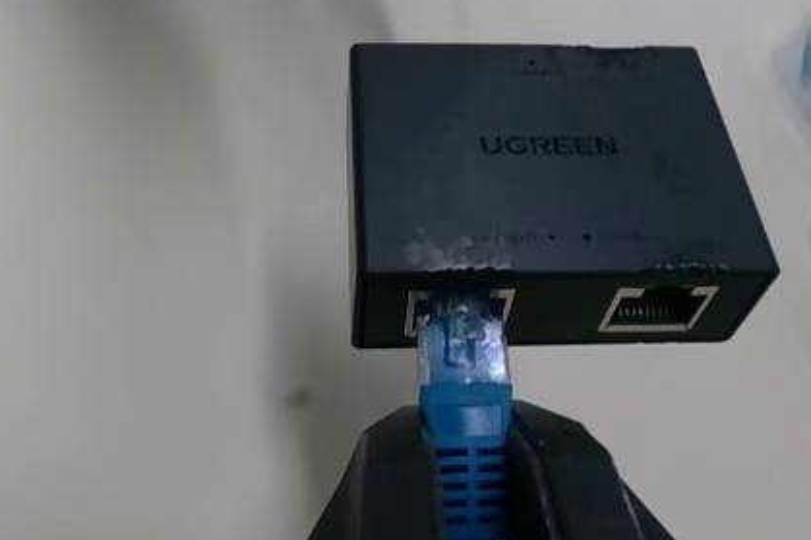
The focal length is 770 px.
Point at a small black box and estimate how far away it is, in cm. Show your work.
Pixel: (562, 180)
Edge pixels: (352, 196), (747, 190)
Apparent size = sqrt((747 - 352)**2 + (196 - 190)**2) = 395 px
Real size ~ 5.4 cm
Depth = focal length * real size / apparent size = 770 * 5.4 / 395 = 10.5 cm
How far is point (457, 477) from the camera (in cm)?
8.9
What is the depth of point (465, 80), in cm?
10.9
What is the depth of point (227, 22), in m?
0.195
